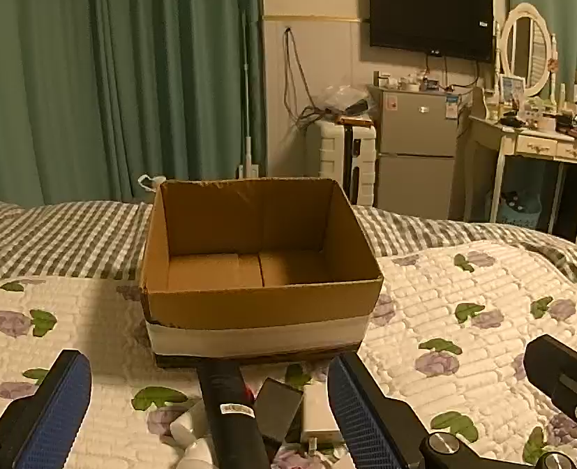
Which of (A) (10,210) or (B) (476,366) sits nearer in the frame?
(B) (476,366)

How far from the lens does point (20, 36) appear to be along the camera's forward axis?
1.28 m

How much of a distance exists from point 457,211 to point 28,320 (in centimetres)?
229.3

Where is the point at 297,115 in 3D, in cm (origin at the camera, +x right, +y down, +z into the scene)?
(6.0, -62.2, 221.0)

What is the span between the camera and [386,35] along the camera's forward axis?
2003 mm

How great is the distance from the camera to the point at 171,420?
34.5 centimetres

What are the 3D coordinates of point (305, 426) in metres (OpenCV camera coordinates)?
(0.020, 0.165, 0.347)

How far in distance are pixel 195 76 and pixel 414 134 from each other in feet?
3.77

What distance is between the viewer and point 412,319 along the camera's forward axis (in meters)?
0.49

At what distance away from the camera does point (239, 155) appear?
7.639ft

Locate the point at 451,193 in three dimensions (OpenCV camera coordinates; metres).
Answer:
(0.885, -0.217, 2.193)

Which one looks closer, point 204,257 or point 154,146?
point 204,257

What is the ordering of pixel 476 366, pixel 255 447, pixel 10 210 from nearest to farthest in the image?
1. pixel 255 447
2. pixel 476 366
3. pixel 10 210

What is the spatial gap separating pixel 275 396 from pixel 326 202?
25.6cm

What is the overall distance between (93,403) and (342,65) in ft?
6.89

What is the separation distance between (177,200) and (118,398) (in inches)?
9.36

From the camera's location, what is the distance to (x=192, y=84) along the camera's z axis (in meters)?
2.15

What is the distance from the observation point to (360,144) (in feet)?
6.12

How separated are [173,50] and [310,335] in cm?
208.1

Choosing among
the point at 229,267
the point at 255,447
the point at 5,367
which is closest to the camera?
the point at 255,447

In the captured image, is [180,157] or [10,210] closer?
[10,210]

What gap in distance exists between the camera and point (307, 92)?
216.6 centimetres

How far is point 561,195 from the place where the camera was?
2277mm
